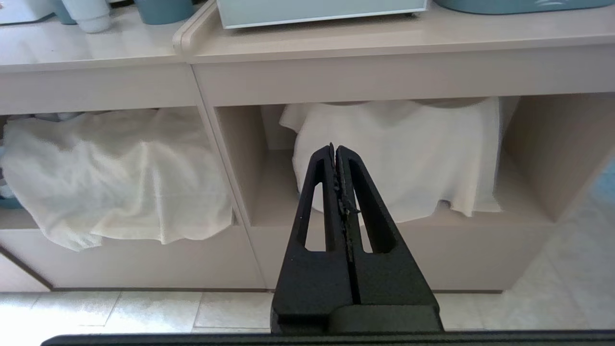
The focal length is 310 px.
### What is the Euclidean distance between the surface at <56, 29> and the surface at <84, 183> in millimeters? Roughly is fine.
406 millimeters

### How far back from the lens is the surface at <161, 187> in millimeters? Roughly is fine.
847 millimeters

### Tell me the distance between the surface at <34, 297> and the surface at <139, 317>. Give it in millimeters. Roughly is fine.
453 millimeters

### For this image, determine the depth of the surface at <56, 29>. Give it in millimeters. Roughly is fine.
695 millimeters

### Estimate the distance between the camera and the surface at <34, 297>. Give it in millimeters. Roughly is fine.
1186 millimeters

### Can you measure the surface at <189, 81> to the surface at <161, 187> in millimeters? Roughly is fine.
390 millimeters

